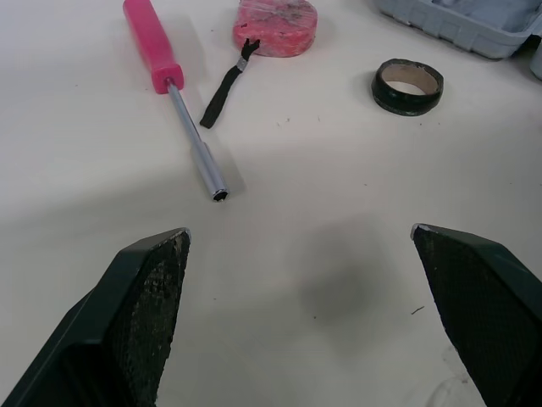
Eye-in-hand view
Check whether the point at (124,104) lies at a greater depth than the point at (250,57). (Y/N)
N
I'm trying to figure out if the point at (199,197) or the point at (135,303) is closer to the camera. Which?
The point at (135,303)
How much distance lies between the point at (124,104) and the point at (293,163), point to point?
Around 97 millimeters
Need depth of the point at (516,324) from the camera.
Around 62 millimeters
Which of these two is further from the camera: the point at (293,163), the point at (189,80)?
The point at (189,80)
